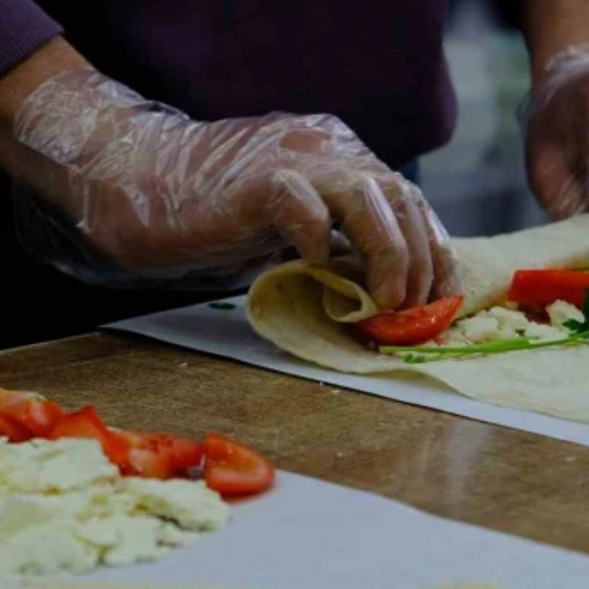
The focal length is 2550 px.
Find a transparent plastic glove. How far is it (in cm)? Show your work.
Pixel: (209, 194)
Edge pixels: (14, 163), (449, 242)
Size in the image = √((449 - 14)² + (242 - 163)²) = 442 px
Actual size ≈ 19.1 cm
Depth = focal length · actual size / size in the image = 2550 · 19.1 / 442 = 110.2 cm
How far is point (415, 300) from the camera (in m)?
1.095
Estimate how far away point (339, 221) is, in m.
1.087
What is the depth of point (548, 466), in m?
0.944
